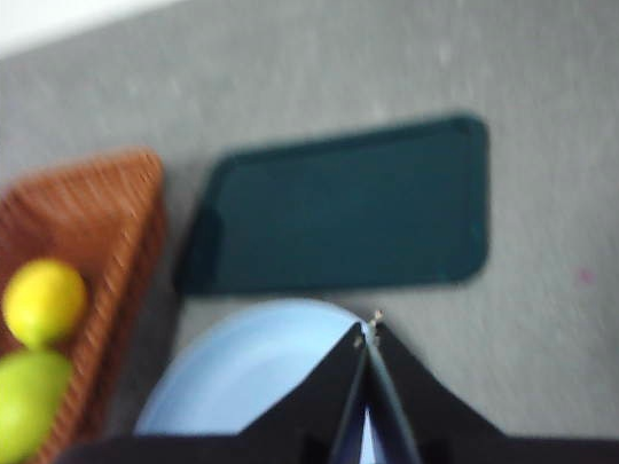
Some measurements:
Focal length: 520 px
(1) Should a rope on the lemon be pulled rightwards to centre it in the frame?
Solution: yes
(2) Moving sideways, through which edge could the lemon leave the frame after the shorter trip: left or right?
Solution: left
